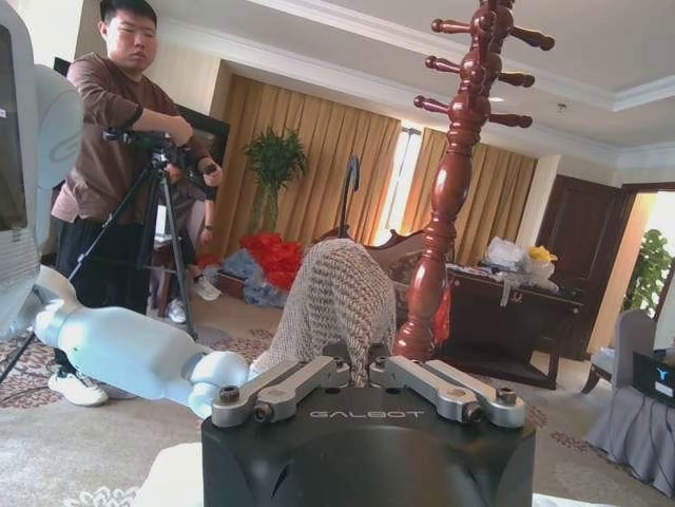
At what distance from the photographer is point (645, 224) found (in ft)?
15.385

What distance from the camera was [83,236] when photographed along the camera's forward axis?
64.57 inches

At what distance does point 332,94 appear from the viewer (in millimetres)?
4739

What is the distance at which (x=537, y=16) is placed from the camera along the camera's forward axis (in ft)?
9.029

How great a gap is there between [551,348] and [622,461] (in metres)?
2.311

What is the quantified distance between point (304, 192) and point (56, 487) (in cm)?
423.2

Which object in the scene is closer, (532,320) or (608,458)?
(608,458)

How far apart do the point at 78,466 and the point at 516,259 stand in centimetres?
319.6

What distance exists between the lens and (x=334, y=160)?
521.5 cm

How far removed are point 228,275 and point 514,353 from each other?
286.4 cm

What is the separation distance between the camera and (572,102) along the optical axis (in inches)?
146.86

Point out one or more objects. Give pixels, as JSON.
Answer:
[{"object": "jacket", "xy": [329, 297]}]

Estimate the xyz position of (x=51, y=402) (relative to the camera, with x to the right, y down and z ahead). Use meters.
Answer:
(-1.179, 0.613, 1.716)

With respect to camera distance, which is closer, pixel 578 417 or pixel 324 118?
pixel 578 417

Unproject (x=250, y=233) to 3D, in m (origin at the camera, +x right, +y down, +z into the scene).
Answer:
(-1.020, -0.282, 5.147)

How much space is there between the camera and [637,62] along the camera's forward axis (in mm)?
3017

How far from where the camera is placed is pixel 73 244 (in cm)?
164.9
